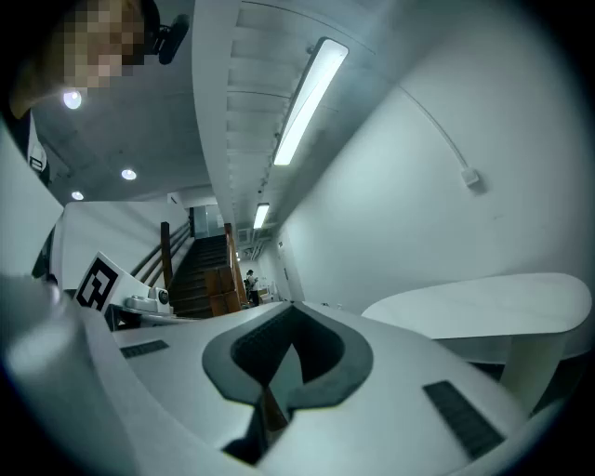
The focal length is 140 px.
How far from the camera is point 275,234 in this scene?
4.08 metres

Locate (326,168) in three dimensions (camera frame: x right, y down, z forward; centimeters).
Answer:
(36.4, -83.5, 164.0)

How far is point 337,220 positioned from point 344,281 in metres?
0.79

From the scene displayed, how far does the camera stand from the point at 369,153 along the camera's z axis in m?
1.08

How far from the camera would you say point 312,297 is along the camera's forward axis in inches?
104.92

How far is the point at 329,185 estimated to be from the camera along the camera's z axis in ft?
5.48

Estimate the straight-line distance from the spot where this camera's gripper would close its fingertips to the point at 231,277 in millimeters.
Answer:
793

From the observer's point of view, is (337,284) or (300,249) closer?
(337,284)

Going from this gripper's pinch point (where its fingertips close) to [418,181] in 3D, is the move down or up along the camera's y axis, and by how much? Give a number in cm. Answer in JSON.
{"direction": "up", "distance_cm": 43.2}

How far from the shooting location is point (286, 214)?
3072mm

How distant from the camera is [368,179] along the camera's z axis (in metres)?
1.17

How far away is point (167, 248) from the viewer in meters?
2.37

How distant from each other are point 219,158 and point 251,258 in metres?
4.90

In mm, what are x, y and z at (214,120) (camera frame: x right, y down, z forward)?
(-662, -917, 833)

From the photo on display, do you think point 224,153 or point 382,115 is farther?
point 224,153

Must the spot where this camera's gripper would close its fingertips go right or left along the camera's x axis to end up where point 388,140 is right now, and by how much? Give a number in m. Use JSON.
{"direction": "right", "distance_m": 0.735}

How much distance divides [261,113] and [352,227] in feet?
4.95

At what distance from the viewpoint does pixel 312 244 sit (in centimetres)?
230.6

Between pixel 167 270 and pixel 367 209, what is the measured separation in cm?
357.2

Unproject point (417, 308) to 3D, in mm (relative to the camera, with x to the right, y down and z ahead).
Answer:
(685, 414, 602)

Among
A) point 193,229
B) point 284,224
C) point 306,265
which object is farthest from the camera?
point 193,229

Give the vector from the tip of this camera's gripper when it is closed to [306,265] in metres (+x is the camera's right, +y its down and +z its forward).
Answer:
(0.175, 0.524, 2.566)

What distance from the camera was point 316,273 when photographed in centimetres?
236.3

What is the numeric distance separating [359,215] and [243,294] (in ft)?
8.35

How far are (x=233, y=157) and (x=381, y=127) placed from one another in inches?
64.87

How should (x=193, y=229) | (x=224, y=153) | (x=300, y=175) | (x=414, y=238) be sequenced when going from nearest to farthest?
(x=414, y=238) < (x=224, y=153) < (x=300, y=175) < (x=193, y=229)

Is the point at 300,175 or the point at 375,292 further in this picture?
the point at 300,175
